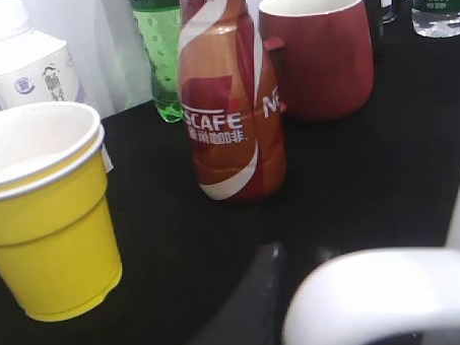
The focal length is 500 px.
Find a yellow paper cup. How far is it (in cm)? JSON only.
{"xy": [38, 212], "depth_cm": 19.8}
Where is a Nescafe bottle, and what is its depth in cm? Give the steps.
Position in the image: (230, 84)
Opposite edges: (178, 67), (255, 52)
Span in pixels = √((255 - 178)² + (67 - 52)²) = 78 px
Actual span ≈ 4.2 cm
Distance = focal length × actual span / span in pixels = 500 × 4.2 / 78 = 26.9 cm
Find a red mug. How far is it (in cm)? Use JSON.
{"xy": [319, 48], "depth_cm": 34.6}
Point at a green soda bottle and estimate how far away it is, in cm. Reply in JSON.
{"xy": [154, 14], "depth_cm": 35.1}
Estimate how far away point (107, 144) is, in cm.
37.6
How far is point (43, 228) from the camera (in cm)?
20.3
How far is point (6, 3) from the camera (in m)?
0.284
